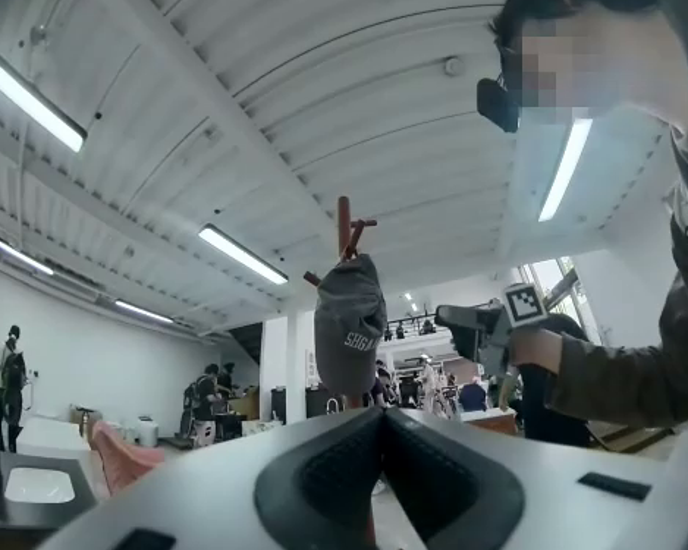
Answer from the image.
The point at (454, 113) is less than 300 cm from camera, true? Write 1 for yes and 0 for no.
1
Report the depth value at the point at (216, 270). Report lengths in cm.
310.0 cm
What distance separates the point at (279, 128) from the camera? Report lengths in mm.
1485 mm
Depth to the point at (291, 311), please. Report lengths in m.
3.920 m
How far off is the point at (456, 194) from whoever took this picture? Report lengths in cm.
200.4 cm
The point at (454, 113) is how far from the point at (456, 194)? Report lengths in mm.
854 mm
